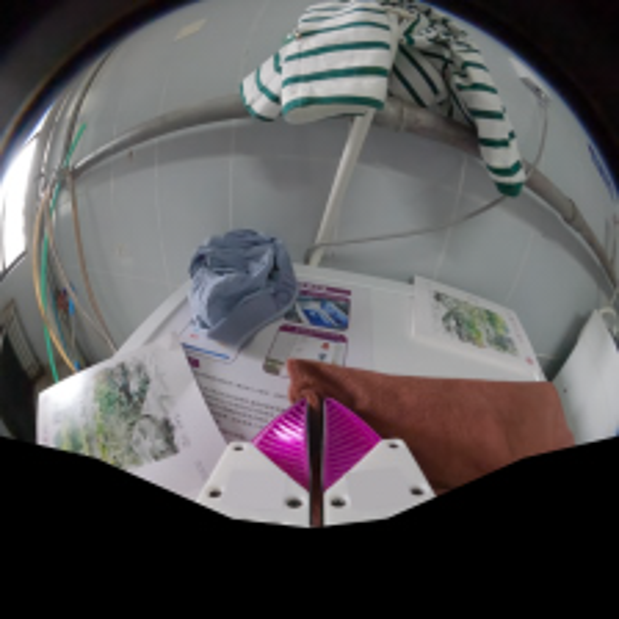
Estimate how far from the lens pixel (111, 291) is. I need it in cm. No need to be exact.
Roughly 62 centimetres from the viewpoint.

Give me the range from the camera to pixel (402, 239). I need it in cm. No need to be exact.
It's 39 centimetres away.

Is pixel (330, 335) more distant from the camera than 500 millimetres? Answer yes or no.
No

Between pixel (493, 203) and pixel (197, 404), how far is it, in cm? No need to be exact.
Roughly 43 centimetres.

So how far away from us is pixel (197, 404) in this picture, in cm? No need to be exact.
17 centimetres.

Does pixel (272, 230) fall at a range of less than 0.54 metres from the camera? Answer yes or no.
Yes

